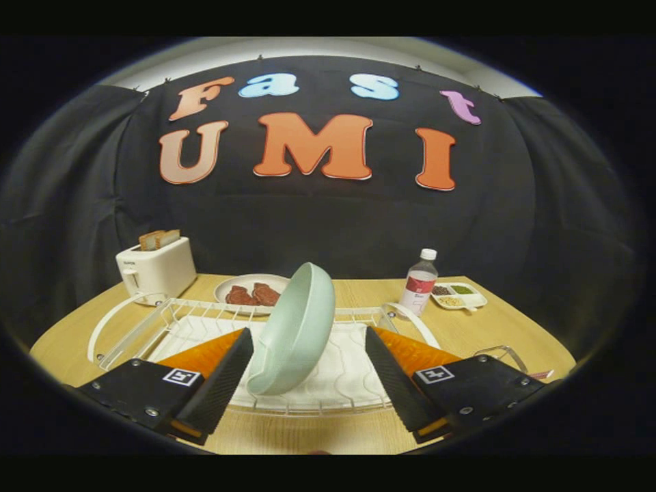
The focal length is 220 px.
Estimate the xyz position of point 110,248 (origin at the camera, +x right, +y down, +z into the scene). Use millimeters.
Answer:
(-802, -3, 536)

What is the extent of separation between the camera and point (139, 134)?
524 mm

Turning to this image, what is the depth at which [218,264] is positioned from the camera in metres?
0.67

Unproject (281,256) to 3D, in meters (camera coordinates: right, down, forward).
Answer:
(-0.139, 0.037, 0.667)

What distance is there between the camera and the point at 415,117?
0.58 m

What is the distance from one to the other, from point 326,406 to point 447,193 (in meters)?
0.72

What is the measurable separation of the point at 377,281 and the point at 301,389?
470 millimetres

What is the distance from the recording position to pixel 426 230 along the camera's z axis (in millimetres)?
670

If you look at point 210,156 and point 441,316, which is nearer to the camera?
point 441,316

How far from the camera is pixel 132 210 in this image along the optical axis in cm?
58.3

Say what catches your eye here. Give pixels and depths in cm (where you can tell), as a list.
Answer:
- wooden table (473,328): 38.0 cm
- pale green plate (296,328)
- bottle (419,282): 39.0 cm
- white toaster (156,268): 36.2 cm
- small divided dish (459,295): 51.9 cm
- white wire dish rack (160,321)

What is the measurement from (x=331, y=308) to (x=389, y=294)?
1.449 ft

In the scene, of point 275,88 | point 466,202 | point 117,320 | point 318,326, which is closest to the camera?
point 318,326

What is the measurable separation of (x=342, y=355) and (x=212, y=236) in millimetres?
564

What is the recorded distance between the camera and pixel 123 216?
566 millimetres

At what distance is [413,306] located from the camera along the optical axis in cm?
40.8

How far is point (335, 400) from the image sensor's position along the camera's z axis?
21.1cm

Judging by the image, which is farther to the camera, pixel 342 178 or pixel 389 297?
pixel 342 178
